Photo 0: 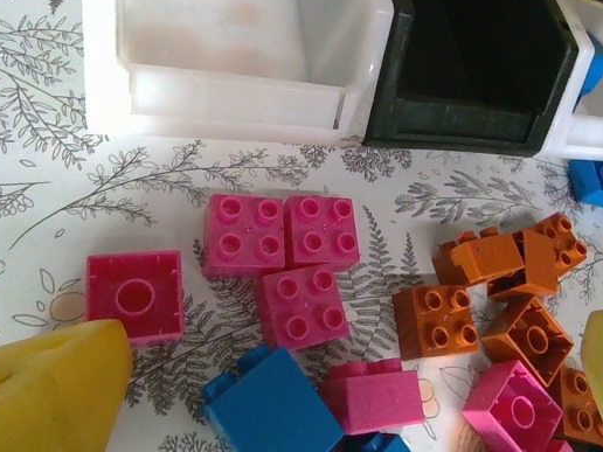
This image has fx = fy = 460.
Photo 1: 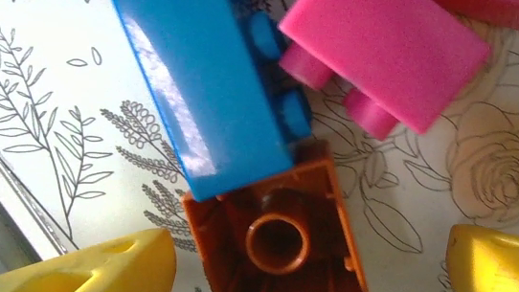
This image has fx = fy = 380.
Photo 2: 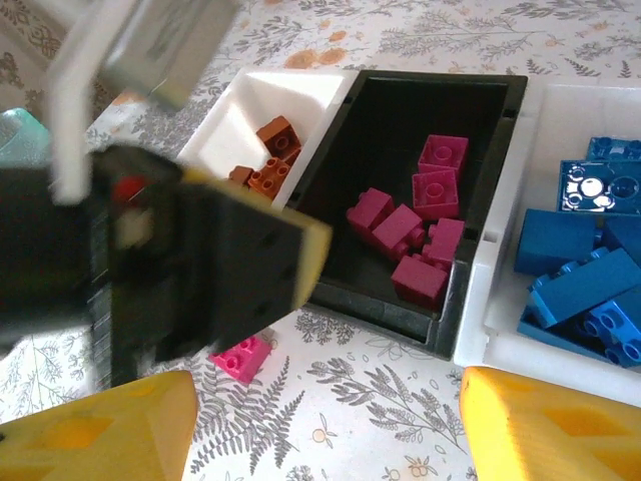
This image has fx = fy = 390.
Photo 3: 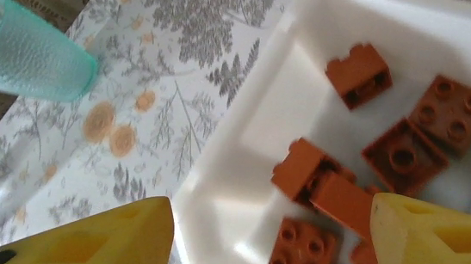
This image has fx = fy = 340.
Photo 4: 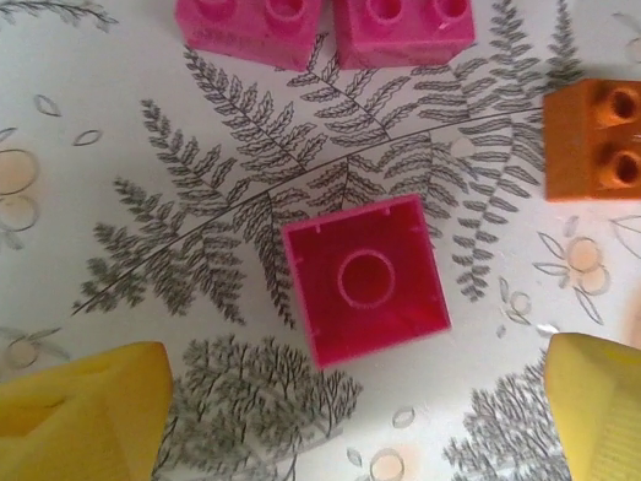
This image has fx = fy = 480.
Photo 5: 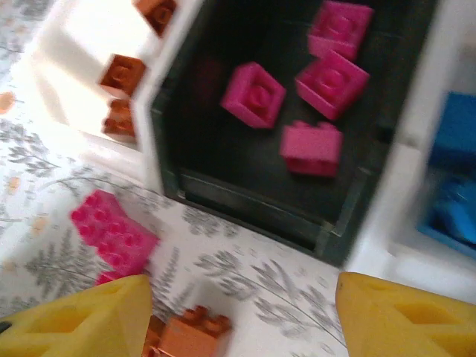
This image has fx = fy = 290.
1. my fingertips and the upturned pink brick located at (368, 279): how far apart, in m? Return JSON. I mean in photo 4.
{"value_m": 0.020}
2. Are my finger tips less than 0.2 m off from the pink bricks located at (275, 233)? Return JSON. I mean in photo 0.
{"value": true}
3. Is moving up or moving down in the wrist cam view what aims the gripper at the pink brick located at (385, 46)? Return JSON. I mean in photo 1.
{"value": "up"}
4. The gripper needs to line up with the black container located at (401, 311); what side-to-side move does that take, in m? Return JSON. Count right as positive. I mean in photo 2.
{"right_m": 0.046}
